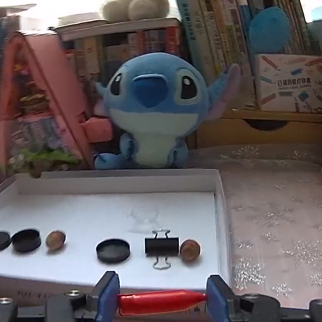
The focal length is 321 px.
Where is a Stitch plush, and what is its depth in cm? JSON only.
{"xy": [152, 110], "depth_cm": 39.9}
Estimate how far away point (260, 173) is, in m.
0.467
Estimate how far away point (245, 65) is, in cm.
51.7
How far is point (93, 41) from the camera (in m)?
0.502
